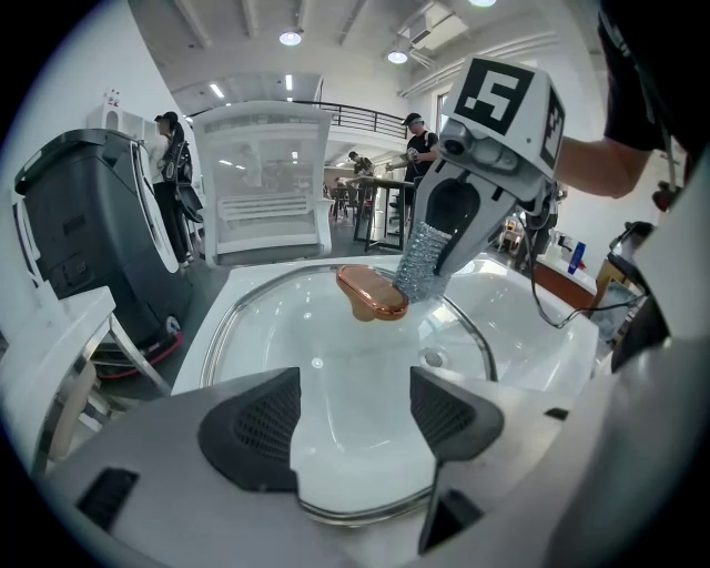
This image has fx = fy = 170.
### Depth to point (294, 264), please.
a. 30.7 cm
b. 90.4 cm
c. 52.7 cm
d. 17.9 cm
a

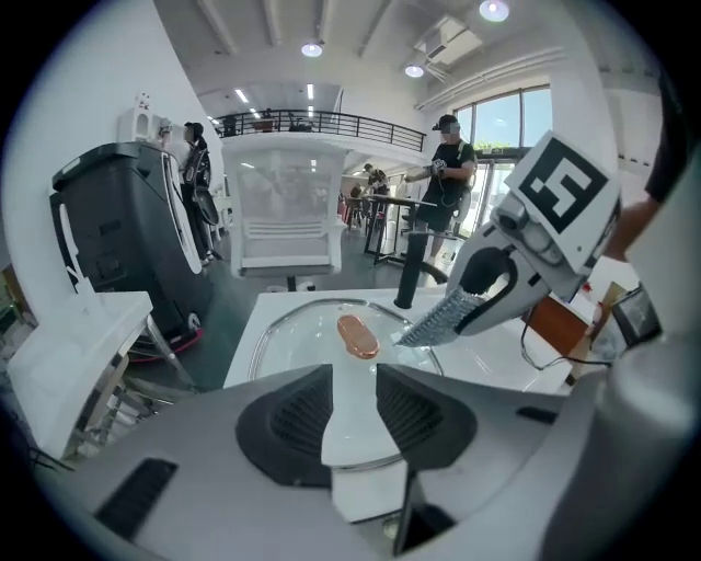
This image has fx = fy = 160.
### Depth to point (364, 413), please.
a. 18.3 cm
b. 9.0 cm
a

